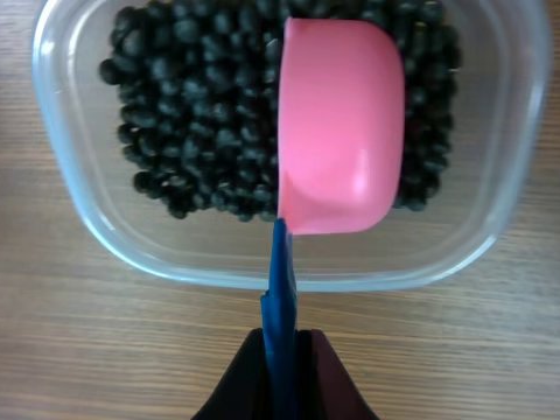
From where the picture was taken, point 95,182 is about 147 mm away.
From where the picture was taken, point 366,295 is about 242 mm away.
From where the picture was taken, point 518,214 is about 201 mm away.
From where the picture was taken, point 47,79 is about 123 mm away.
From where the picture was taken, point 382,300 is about 242 mm away.
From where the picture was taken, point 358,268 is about 233 mm away.
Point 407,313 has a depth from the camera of 245 mm.
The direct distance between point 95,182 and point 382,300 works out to 181 mm.
